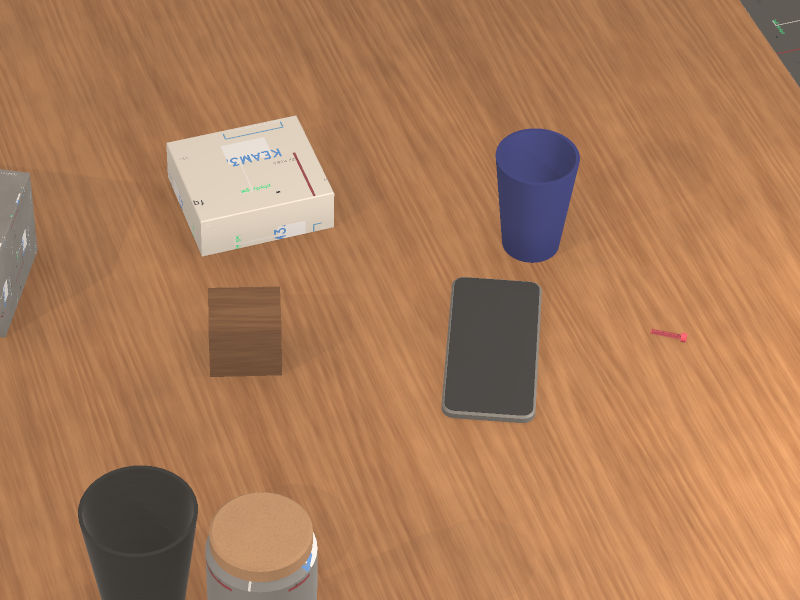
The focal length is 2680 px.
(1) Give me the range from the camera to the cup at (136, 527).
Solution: 195 centimetres
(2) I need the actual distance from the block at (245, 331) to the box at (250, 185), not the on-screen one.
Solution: 18 centimetres
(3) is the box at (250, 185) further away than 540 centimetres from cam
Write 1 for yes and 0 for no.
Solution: 0
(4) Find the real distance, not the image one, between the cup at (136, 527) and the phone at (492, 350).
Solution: 35 centimetres
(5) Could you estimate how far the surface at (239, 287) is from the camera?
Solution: 212 centimetres
